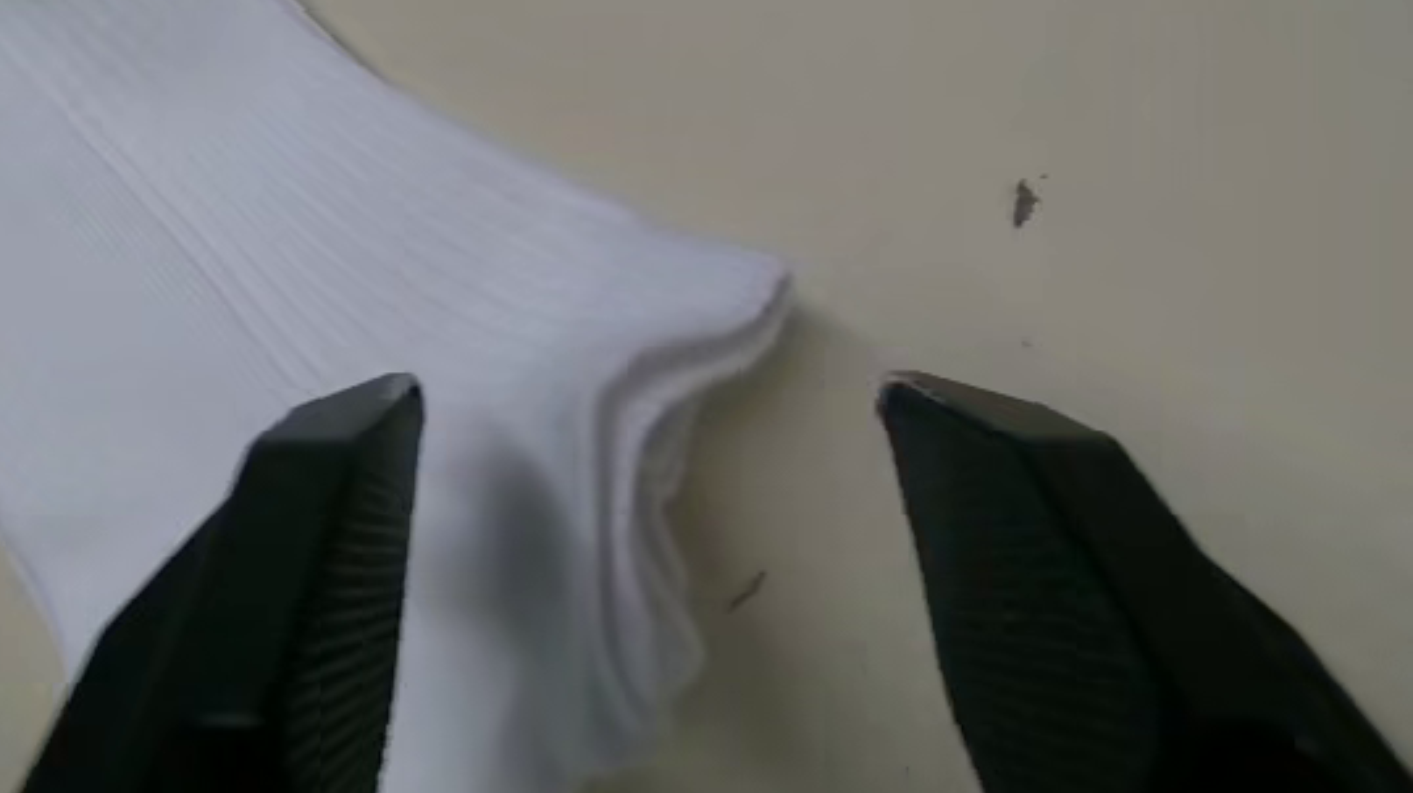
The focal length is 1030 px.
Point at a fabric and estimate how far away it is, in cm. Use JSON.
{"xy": [61, 153], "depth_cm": 14.9}
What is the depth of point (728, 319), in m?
0.11
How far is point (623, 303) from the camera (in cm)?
11.6
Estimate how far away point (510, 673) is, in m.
0.10
